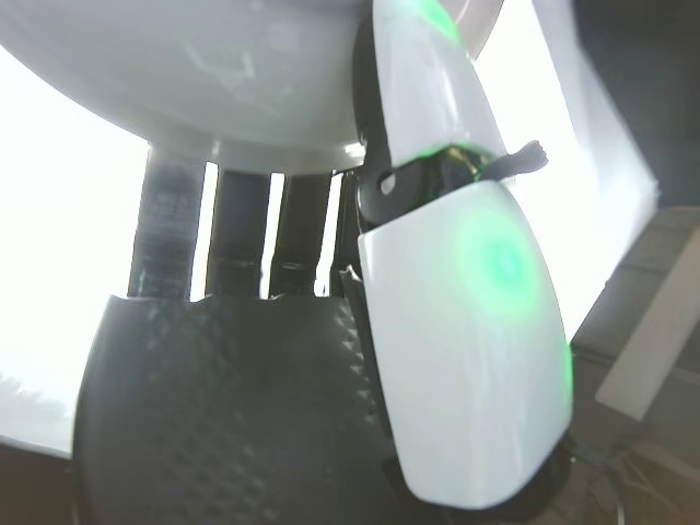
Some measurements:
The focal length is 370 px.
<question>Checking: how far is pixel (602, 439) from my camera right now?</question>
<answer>Approximately 51.4 inches.</answer>
